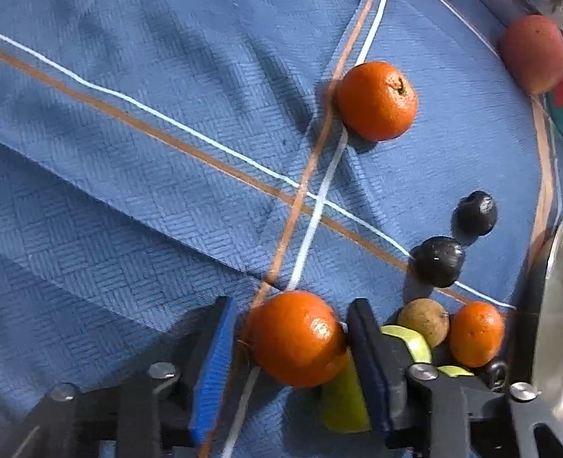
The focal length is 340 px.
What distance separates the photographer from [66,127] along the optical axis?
110mm

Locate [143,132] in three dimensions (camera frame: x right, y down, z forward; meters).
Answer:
(-0.054, -0.037, 0.122)

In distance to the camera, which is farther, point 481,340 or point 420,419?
point 481,340

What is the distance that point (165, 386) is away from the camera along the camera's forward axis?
68mm

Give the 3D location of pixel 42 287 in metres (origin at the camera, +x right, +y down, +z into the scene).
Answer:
(-0.086, 0.022, 0.101)

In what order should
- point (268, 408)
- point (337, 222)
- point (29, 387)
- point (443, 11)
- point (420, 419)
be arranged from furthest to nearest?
point (443, 11) > point (337, 222) > point (268, 408) > point (29, 387) > point (420, 419)

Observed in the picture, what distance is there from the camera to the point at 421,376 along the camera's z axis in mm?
75

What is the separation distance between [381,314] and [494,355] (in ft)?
0.260

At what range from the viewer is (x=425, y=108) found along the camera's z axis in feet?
0.614

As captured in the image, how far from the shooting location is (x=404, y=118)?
0.146m

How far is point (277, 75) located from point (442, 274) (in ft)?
0.414

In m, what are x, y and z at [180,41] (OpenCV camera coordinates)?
(-0.046, -0.083, 0.131)

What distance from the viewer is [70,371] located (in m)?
0.101

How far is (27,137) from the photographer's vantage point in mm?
103

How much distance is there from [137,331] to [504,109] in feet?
0.984

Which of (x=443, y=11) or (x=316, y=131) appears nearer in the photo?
(x=316, y=131)

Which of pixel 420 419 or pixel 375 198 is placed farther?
pixel 375 198

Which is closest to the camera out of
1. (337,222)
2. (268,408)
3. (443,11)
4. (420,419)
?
(420,419)

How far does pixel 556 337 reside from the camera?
0.804 ft

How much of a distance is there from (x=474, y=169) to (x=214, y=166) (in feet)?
0.557

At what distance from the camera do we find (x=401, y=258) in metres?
0.165

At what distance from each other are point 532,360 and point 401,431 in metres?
0.178

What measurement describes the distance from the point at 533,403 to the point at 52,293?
0.150 meters
